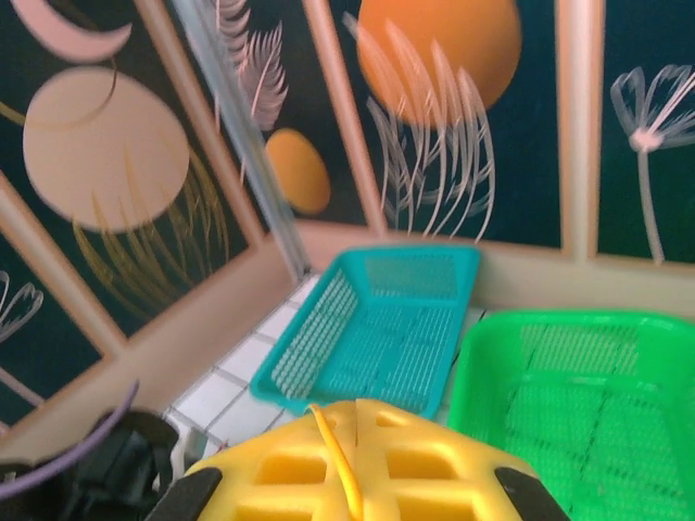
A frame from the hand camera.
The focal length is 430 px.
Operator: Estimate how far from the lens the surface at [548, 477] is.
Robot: 47 centimetres
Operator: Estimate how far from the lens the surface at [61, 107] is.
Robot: 63 centimetres
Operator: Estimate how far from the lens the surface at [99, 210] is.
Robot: 69 centimetres
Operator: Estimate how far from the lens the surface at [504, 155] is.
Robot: 59 centimetres
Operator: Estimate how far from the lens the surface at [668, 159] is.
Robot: 47 centimetres
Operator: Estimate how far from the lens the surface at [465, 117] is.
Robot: 59 centimetres
